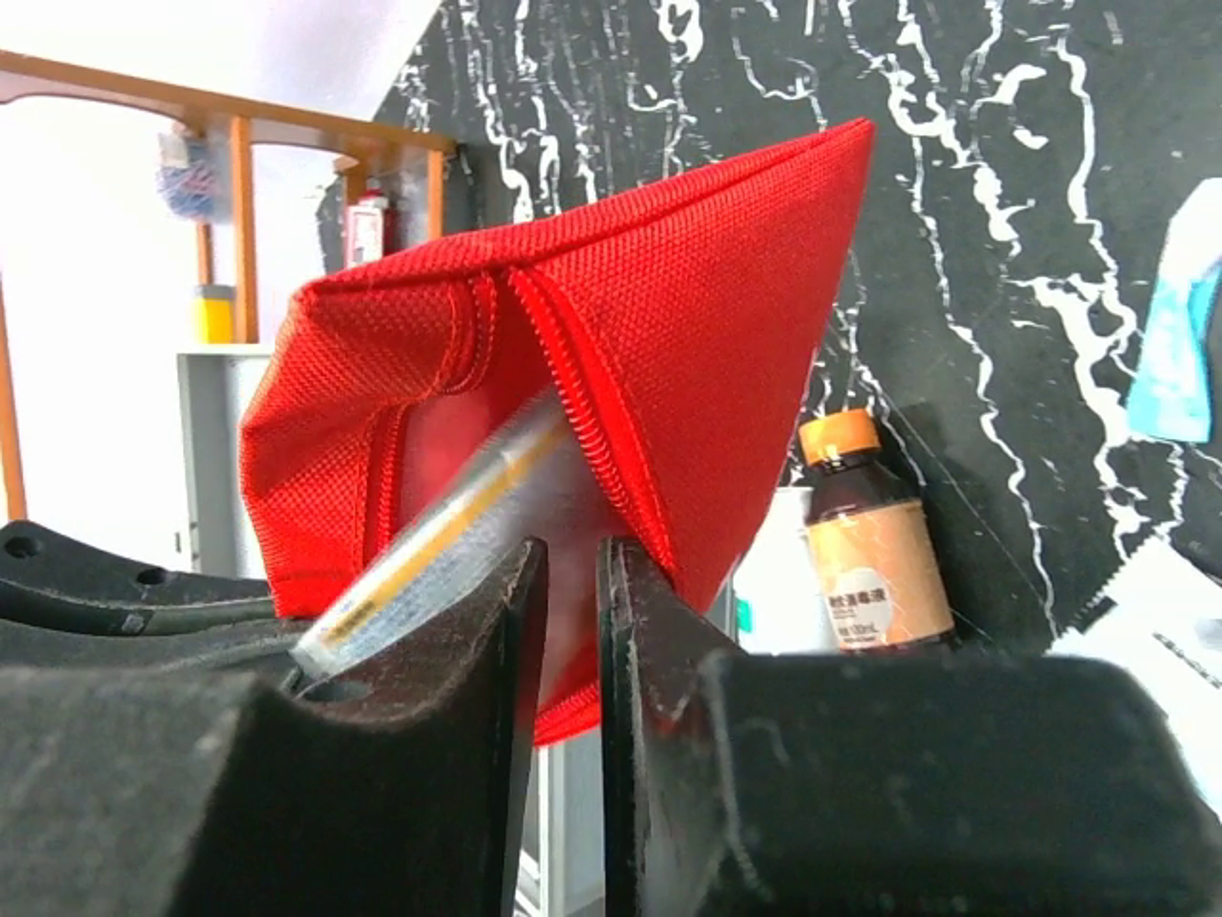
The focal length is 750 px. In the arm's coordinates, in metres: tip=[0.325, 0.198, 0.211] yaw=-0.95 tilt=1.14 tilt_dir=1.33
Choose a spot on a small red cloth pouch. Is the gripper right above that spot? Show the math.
Small red cloth pouch: at (669, 300)
Spot straight below the gripper: (571, 550)
Offset right in the image ≈ 0.025 m
Offset up in the image ≈ 0.047 m
Image right, in the arm's axes = (cos(yaw), sin(yaw)) = (cos(-0.95), sin(-0.95)) = (0.582, -0.813)
Image up, in the arm's axes = (-sin(yaw), cos(yaw)) = (0.813, 0.582)
Move = offset right × image right + offset up × image up = 0.025 × (0.582, -0.813) + 0.047 × (0.813, 0.582) = (0.053, 0.007) m
Goal = tip + move = (0.325, 0.198) + (0.053, 0.007) = (0.378, 0.205) m
Distance to move = √(0.053² + 0.007²) = 0.053 m
Lined up (within 0.02 m)? 0.053 ≥ 0.02, so no
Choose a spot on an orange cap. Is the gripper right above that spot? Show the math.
Orange cap: at (846, 430)
Spot straight below the gripper: (571, 550)
Offset right in the image ≈ -0.053 m (measured in the arm's xy plane; from this camera angle, the point appears right of the landing spot)
Offset up in the image ≈ 0.014 m
Image right, in the arm's axes = (cos(yaw), sin(yaw)) = (cos(-0.95), sin(-0.95)) = (0.582, -0.813)
Image up, in the arm's axes = (-sin(yaw), cos(yaw)) = (0.813, 0.582)
Move = offset right × image right + offset up × image up = -0.053 × (0.582, -0.813) + 0.014 × (0.813, 0.582) = (-0.019, 0.051) m
Goal = tip + move = (0.325, 0.198) + (-0.019, 0.051) = (0.306, 0.249) m
Distance to move = √((-0.019)² + 0.051²) = 0.054 m
Lined up (within 0.02 m)? 0.054 ≥ 0.02, so no
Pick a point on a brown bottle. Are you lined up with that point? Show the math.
Brown bottle: at (867, 533)
Spot straight below the gripper: (571, 550)
Offset right in the image ≈ -0.037 m (measured in the arm's xy plane; from this camera angle, the point appears right of the landing spot)
Offset up in the image ≈ -0.022 m (measured in the arm's xy plane; from this camera angle, the point appears above the landing spot)
Image right, in the arm's axes = (cos(yaw), sin(yaw)) = (cos(-0.95), sin(-0.95)) = (0.582, -0.813)
Image up, in the arm's axes = (-sin(yaw), cos(yaw)) = (0.813, 0.582)
Move = offset right × image right + offset up × image up = -0.037 × (0.582, -0.813) + (-0.022) × (0.813, 0.582) = (-0.039, 0.017) m
Goal = tip + move = (0.325, 0.198) + (-0.039, 0.017) = (0.286, 0.215) m
Distance to move = √((-0.039)² + 0.017²) = 0.043 m
Lined up (within 0.02 m)? 0.043 ≥ 0.02, so no
